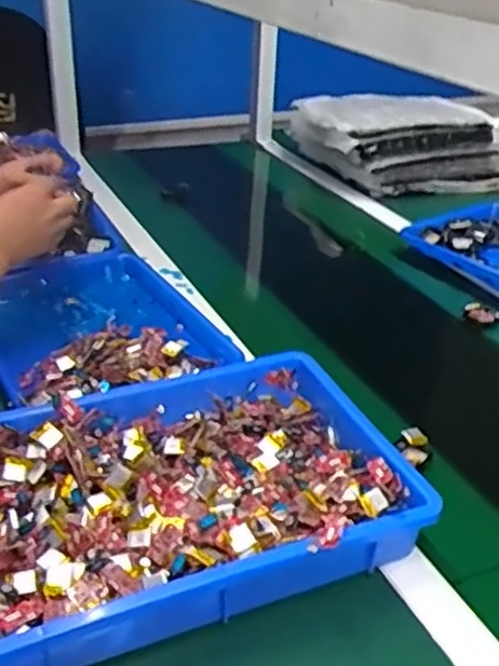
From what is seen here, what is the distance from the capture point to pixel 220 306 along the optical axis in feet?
5.336

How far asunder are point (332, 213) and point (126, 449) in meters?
0.847

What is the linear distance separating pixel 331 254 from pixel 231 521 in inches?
34.61

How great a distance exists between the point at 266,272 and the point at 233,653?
117.2cm

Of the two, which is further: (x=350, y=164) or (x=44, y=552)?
(x=350, y=164)

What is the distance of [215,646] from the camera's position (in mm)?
512

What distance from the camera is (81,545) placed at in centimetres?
52.7

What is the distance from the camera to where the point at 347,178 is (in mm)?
1299

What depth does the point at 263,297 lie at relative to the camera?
166.3cm

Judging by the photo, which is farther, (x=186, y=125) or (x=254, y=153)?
(x=186, y=125)

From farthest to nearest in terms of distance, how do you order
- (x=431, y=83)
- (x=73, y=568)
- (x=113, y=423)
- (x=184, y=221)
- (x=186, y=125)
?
(x=186, y=125), (x=431, y=83), (x=184, y=221), (x=113, y=423), (x=73, y=568)

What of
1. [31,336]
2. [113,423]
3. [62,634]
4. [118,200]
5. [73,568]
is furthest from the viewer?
[118,200]

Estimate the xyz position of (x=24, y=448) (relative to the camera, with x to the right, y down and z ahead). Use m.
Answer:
(-0.197, 0.101, 0.624)

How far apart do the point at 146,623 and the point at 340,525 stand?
15.2 cm

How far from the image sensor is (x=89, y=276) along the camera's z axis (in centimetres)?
94.6

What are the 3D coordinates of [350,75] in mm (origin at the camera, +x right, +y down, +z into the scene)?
(215, -549, 1536)

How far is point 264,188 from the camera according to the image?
61.67 inches

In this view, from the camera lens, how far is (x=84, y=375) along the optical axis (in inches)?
29.70

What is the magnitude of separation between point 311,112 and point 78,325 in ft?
2.242

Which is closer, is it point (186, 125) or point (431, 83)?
point (431, 83)

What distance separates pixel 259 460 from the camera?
2.142ft

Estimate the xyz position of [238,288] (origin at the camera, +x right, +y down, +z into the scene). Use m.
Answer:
(-0.026, -0.099, 1.612)

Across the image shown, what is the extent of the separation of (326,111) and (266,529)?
3.126 ft
